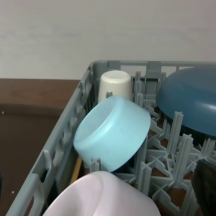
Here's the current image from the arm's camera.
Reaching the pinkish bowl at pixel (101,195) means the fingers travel 0.01 m right, 0.06 m down and 0.04 m forward.
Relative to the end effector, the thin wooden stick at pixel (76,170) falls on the left.
